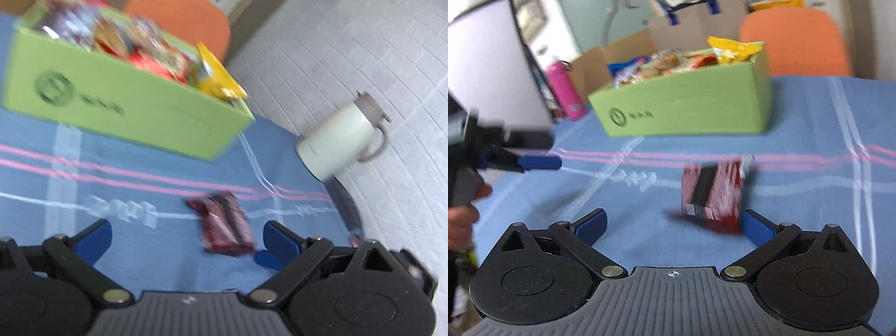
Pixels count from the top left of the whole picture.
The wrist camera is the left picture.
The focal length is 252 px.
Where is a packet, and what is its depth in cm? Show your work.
Pixel: (226, 224)
Edges: (209, 194), (236, 256)
Size in the image = sqrt((236 - 209)^2 + (256 - 194)^2) = 68 px
Physical size: about 7.6 cm
Depth = focal length * physical size / size in the image = 252 * 7.6 / 68 = 28.2 cm
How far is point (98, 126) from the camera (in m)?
0.258
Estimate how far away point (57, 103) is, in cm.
22.0
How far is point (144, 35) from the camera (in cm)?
26.2
